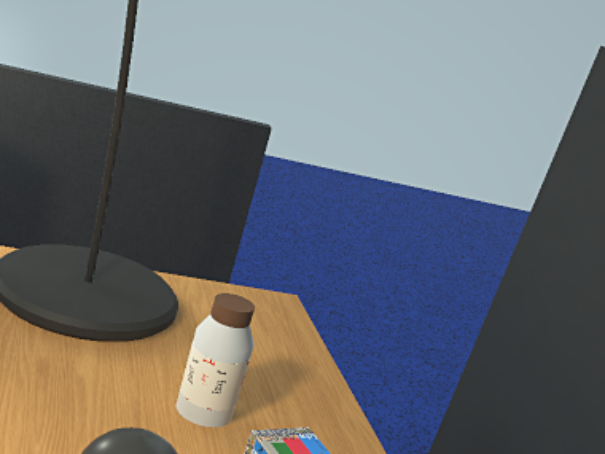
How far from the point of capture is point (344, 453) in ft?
2.051

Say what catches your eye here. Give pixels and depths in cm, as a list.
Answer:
- bottle [217,362]: 58.6 cm

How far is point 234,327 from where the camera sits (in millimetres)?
587

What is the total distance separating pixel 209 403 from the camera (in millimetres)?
596

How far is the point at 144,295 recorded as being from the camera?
745 mm

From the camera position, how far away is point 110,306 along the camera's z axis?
704mm

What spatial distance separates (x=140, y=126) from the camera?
1109mm
